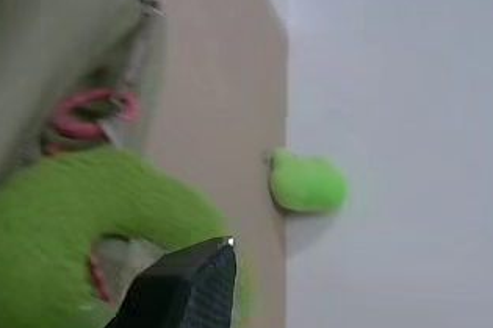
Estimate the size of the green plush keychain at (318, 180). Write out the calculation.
Physical size ≈ 9.1 cm
Edge pixels: (269, 180), (345, 180)
Size in pixels = 345 - 269 = 76 px
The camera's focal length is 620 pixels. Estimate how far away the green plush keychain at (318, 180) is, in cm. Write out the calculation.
Distance from the camera = focal length · physical size / size in pixels = 620 · 9.1 / 76 = 74.2 cm
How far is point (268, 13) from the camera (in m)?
0.87
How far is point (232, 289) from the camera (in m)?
0.11
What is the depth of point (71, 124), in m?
0.16
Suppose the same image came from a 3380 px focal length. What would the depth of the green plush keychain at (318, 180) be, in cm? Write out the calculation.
Distance from the camera = focal length · physical size / size in pixels = 3380 · 9.1 / 76 = 404.7 cm
